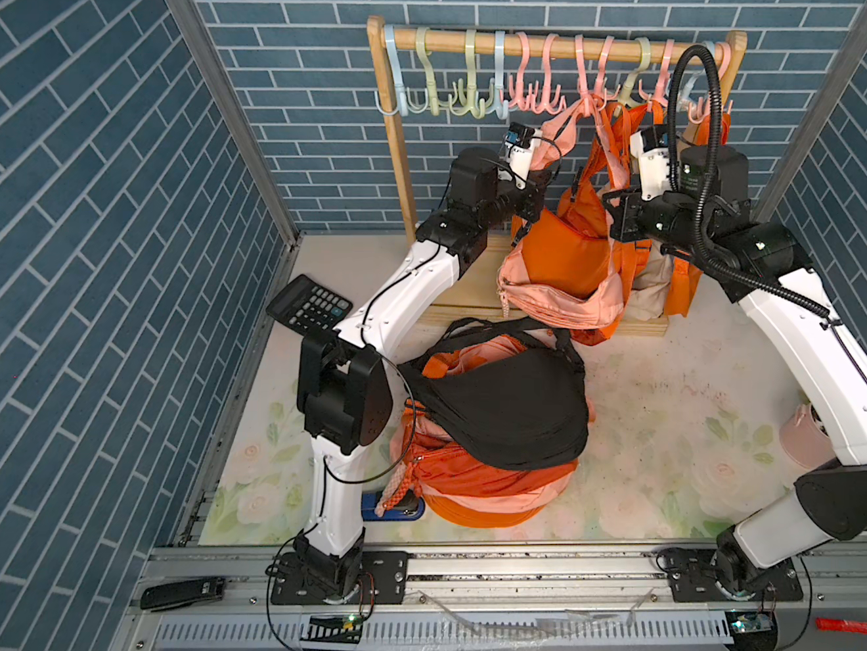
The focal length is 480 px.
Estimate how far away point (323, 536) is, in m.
0.625
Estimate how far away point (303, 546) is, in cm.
64.4
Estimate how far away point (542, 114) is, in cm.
76.3
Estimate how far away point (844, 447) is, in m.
0.445
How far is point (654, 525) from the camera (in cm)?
81.2
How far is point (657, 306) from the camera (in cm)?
95.3
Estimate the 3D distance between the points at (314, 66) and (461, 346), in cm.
61.0
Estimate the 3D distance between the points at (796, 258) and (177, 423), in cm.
96.8
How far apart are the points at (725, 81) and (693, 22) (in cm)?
24.3
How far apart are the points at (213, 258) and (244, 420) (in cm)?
31.8
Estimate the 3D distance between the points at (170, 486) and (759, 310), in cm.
94.5
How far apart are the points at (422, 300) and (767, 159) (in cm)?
92.4
